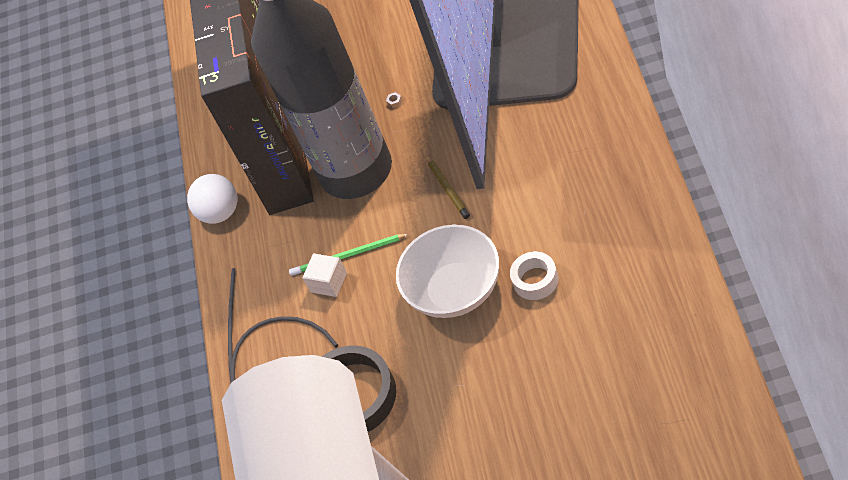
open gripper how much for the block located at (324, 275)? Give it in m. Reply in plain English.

0.04 m, roughly.

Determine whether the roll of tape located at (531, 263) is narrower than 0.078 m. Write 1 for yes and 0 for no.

1

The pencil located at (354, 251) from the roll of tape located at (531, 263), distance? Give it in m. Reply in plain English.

Best guess: 0.20 m.

